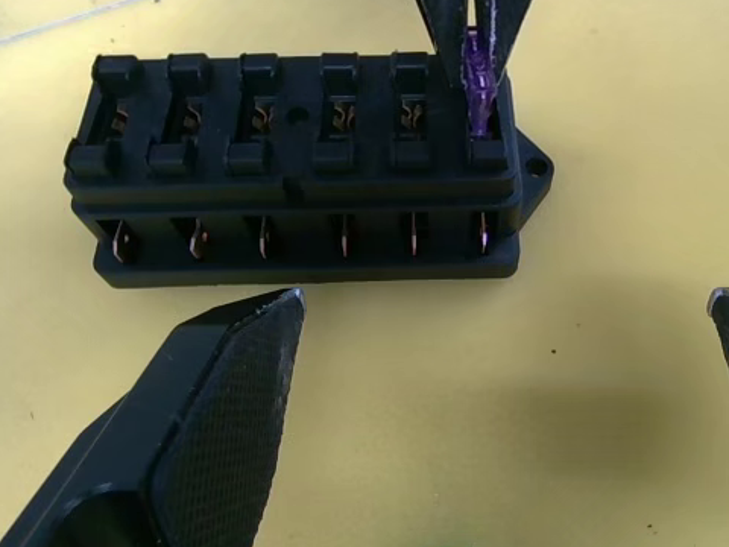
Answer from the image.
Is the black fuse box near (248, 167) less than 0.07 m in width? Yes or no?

yes

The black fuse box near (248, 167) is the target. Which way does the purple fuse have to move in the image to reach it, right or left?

left

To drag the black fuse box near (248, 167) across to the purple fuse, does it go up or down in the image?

up

